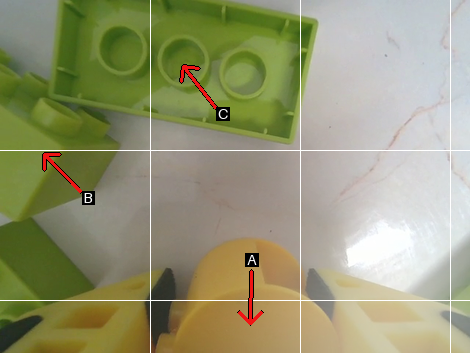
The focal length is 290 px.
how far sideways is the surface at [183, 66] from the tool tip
16 millimetres to the left.
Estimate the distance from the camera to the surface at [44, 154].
Estimated at 61 millimetres.
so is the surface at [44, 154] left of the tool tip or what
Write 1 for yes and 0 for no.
1
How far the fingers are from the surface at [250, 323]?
About 34 millimetres.
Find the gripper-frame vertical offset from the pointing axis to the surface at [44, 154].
Jog 50 millimetres up.
